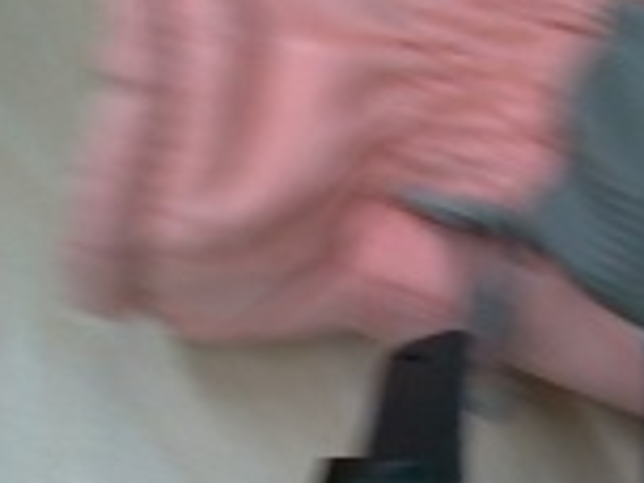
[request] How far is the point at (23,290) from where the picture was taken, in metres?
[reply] 0.17
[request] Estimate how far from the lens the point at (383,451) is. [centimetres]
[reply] 7
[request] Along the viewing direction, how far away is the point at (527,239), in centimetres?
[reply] 10
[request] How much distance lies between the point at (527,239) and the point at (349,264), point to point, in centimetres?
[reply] 2
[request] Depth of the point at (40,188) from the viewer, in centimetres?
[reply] 18
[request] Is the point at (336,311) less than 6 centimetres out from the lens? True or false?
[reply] false
